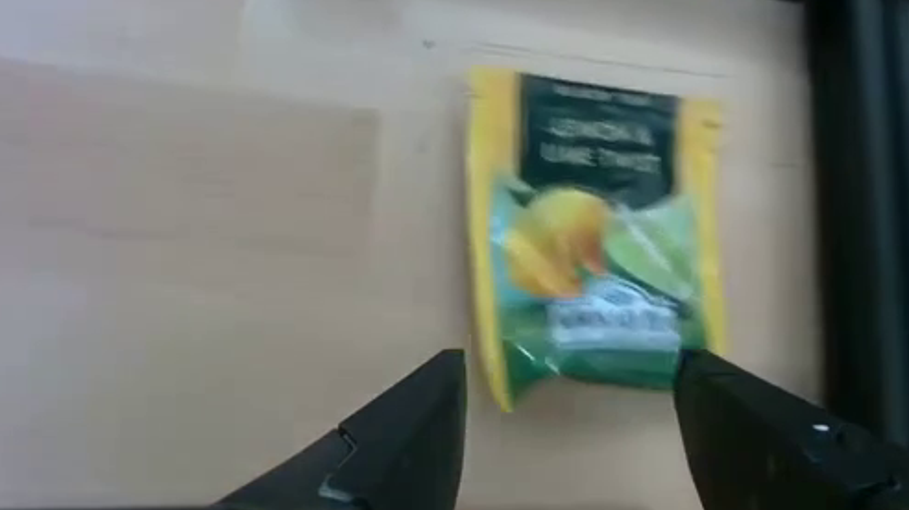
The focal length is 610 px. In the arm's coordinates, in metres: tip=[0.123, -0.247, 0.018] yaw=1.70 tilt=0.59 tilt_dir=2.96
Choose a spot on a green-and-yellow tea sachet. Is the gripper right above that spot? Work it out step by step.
Green-and-yellow tea sachet: at (593, 230)
Where the gripper would land: (554, 387)
Offset right in the picture ≈ 0.010 m
Offset up in the picture ≈ 0.036 m
Picture right, in the arm's axes = (cos(yaw), sin(yaw)) = (cos(1.70), sin(1.70)) = (-0.129, 0.992)
Picture up, in the arm's axes = (-sin(yaw), cos(yaw)) = (-0.992, -0.129)
Move = offset right · picture right + offset up · picture up = 0.010 · (-0.129, 0.992) + 0.036 · (-0.992, -0.129) = (-0.037, 0.005) m
Target = tip + move = (0.123, -0.247) + (-0.037, 0.005) = (0.086, -0.242) m
Length of the move = √((-0.037)² + 0.005²) = 0.037 m
Lined up (within 0.02 m)? 0.037 ≥ 0.02, so no
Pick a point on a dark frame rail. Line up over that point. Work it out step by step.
Dark frame rail: at (872, 209)
Where the gripper would land: (554, 387)
Offset right in the picture ≈ 0.080 m
Offset up in the picture ≈ 0.044 m
Picture right, in the arm's axes = (cos(yaw), sin(yaw)) = (cos(1.70), sin(1.70)) = (-0.129, 0.992)
Picture up, in the arm's axes = (-sin(yaw), cos(yaw)) = (-0.992, -0.129)
Move = offset right · picture right + offset up · picture up = 0.080 · (-0.129, 0.992) + 0.044 · (-0.992, -0.129) = (-0.054, 0.074) m
Target = tip + move = (0.123, -0.247) + (-0.054, 0.074) = (0.069, -0.173) m
Length of the move = √((-0.054)² + 0.074²) = 0.092 m
Lined up to begin with (within 0.02 m)? 0.092 ≥ 0.02, so no
